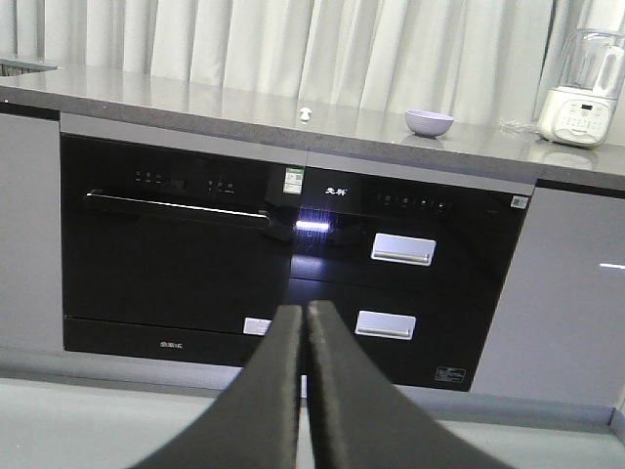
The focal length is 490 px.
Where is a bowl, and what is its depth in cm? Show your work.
Pixel: (424, 122)
Edges: (406, 119), (448, 128)
Span in the image = √((448 - 406)² + (128 - 119)²) = 43 px
True span ≈ 11.5 cm
Depth = focal length · true span / span in the image = 490 · 11.5 / 43 = 131.0 cm
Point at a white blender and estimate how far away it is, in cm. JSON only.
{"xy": [578, 107], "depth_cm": 144.6}
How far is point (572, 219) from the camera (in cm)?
122.7
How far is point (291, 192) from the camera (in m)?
1.22
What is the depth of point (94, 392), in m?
1.38
